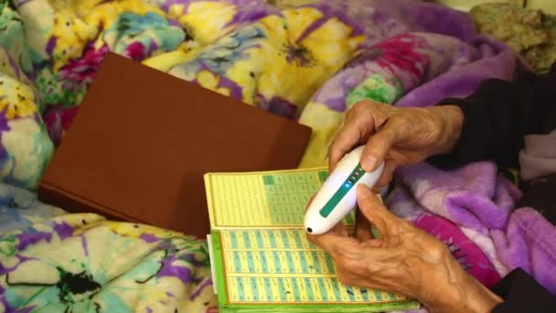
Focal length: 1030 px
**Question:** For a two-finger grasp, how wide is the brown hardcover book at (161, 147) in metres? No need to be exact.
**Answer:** 0.2 m

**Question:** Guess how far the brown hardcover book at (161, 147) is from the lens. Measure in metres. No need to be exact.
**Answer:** 1.2 m

